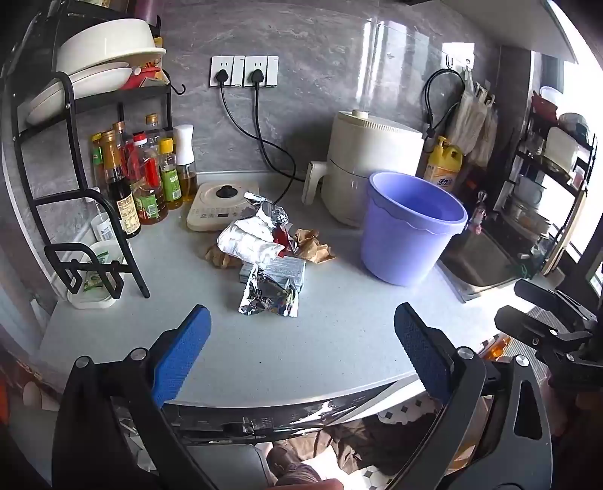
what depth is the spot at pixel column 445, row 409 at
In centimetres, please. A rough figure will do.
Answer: 4 centimetres.
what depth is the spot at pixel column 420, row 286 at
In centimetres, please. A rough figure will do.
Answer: 42 centimetres.
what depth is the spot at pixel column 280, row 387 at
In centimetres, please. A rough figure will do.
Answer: 25 centimetres.
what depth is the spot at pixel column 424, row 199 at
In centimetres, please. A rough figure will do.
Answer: 45 centimetres.
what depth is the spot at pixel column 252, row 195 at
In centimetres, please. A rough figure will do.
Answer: 40 centimetres.
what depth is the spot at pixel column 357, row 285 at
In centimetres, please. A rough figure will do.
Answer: 41 centimetres.
